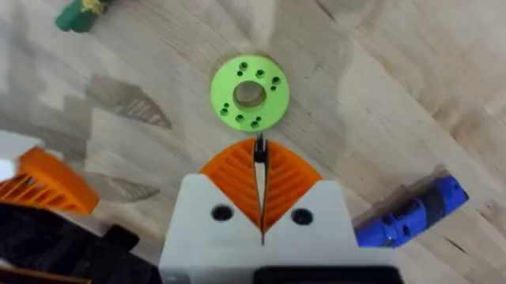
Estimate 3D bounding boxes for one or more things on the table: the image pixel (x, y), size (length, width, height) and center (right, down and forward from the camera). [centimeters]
green ring with holes: [261, 69]; [8.9, 8.5, 2.1]; [-0.4, -5.4, 33.0] cm

